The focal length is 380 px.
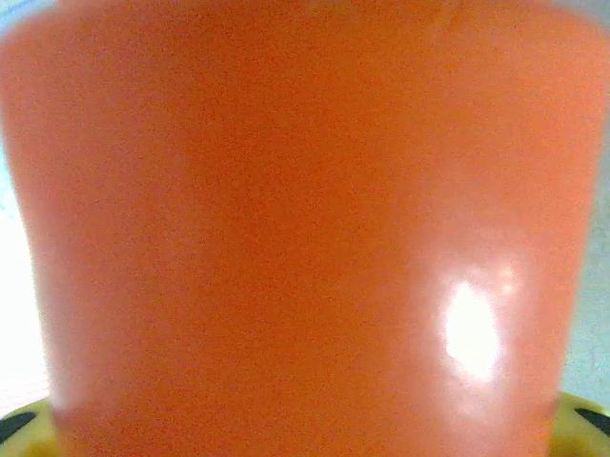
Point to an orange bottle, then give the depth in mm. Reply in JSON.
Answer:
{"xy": [287, 228], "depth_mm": 47}

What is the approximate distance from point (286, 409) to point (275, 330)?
11 mm

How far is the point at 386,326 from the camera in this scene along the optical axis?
48mm

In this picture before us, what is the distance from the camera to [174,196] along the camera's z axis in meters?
0.048

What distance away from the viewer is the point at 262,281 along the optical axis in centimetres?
4.7

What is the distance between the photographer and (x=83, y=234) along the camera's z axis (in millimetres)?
51

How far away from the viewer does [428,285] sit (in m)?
0.049

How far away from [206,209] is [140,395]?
0.091 feet

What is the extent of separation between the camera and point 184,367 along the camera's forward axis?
50 mm

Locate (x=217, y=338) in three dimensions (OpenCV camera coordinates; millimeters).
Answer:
(-11, 14, 48)

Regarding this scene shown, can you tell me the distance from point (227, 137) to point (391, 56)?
0.074 ft

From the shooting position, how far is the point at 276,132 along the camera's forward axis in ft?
0.151

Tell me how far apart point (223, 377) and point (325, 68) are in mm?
41

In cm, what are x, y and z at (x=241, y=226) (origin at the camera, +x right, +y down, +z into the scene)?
(-0.7, 0.0, 4.7)

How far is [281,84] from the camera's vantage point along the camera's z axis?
4.5 cm
